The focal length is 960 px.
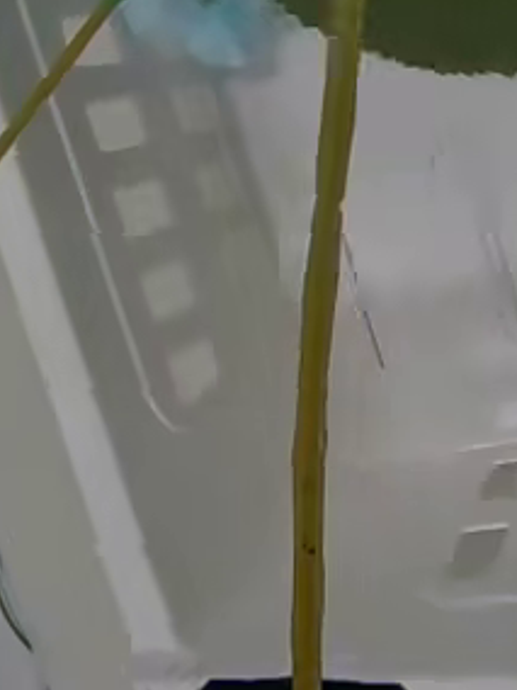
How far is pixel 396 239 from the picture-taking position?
30.9cm

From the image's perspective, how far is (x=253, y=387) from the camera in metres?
0.30

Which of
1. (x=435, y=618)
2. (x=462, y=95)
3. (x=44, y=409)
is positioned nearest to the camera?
(x=435, y=618)

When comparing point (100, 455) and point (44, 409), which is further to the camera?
point (44, 409)

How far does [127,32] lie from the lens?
0.917ft

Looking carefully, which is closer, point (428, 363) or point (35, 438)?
point (428, 363)

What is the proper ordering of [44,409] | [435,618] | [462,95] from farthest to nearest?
[44,409] → [462,95] → [435,618]

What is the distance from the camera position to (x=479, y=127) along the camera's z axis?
0.29m

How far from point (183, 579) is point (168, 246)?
0.304 ft

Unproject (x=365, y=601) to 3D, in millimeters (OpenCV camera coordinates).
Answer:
(28, 67, 259)

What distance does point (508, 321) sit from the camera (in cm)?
30.0

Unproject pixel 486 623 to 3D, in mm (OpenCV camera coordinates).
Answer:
(54, 65, 230)

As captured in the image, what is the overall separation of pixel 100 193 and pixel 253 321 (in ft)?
0.24

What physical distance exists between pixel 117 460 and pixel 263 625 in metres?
0.06

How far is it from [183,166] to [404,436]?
118mm

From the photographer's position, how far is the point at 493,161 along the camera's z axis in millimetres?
287

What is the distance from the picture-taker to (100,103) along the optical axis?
0.870ft

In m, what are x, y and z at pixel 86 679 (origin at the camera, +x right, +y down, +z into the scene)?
(-0.076, 0.148, 0.449)

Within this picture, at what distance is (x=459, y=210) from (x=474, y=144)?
21 mm

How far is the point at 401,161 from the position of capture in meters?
0.30

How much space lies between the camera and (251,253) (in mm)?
315

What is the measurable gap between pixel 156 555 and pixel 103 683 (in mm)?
212
